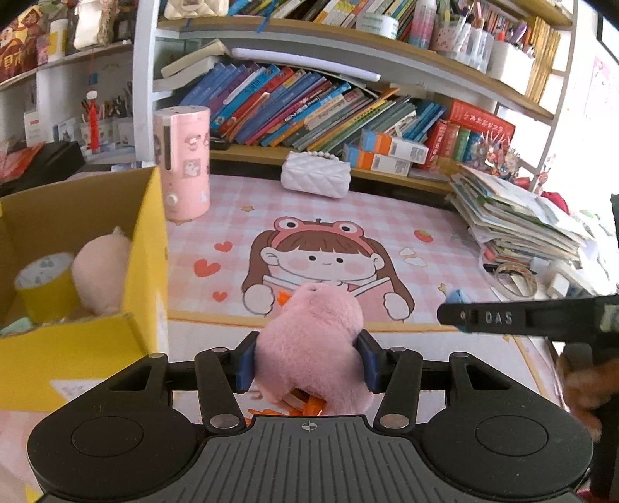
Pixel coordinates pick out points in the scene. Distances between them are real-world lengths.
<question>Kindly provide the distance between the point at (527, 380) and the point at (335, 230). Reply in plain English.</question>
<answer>The straight-line distance between the point at (527, 380) and the point at (335, 230) is 35.2 centimetres.</answer>
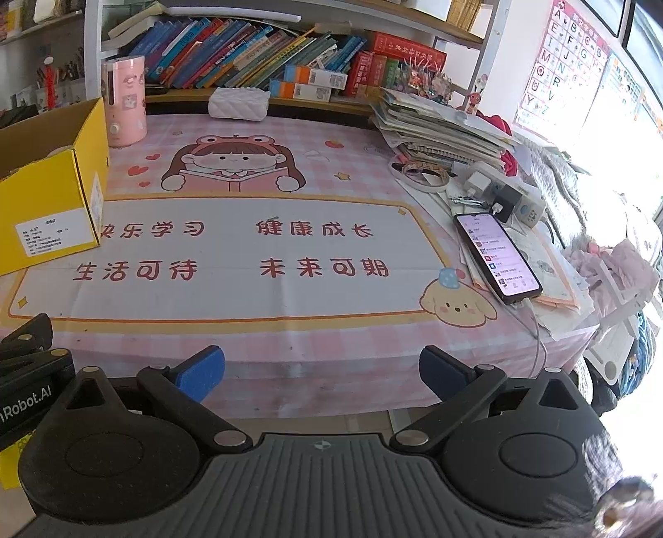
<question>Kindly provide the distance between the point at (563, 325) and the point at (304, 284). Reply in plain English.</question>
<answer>The straight-line distance between the point at (563, 325) and the point at (304, 284) is 34.7 centimetres.</answer>
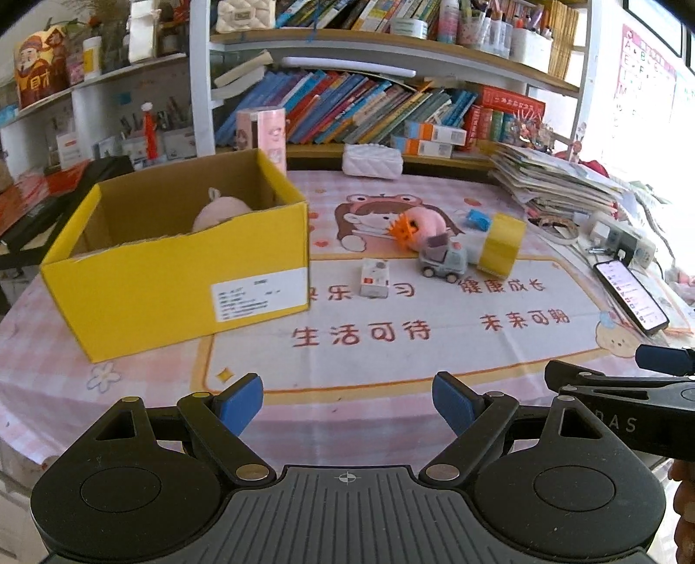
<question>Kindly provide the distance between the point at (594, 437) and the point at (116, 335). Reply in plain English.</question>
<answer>The straight-line distance between the point at (594, 437) and the point at (116, 335) is 32.9 centimetres.</answer>
